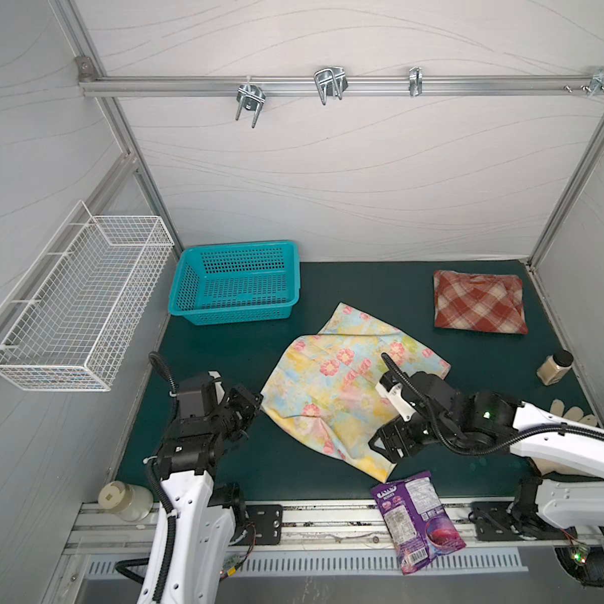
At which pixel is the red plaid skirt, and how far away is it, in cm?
(481, 301), 110.3 cm
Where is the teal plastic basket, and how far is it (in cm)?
(255, 282), 118.8 cm
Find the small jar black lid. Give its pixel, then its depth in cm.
(556, 366), 90.3 cm
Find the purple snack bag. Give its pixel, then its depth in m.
(420, 527), 0.725 m
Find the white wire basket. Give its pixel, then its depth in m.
(74, 317), 0.701 m
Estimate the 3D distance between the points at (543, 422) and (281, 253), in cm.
87.4
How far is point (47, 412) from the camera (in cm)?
68.8
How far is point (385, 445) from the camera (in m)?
0.650
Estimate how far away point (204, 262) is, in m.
1.161
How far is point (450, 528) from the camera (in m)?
0.734
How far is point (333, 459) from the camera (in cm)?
83.4
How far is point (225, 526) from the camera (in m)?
0.614
